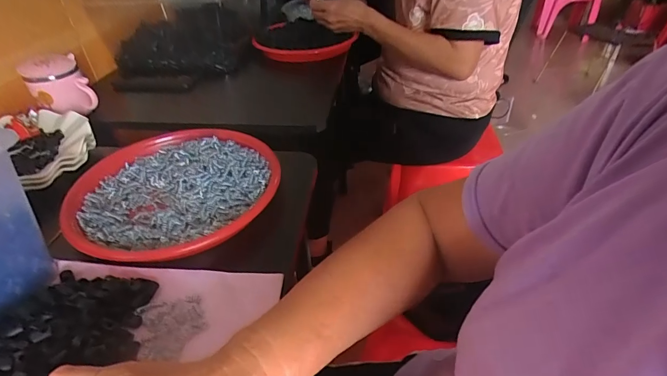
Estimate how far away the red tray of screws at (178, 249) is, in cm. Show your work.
Edge pixels: (59, 228), (280, 165)
Real size: about 27.3 cm
Size in the image = sqrt((280 - 59)^2 + (228 - 165)^2) = 230 px
Focal length: about 390 px
Distance = focal length * real size / size in the image = 390 * 27.3 / 230 = 46.3 cm
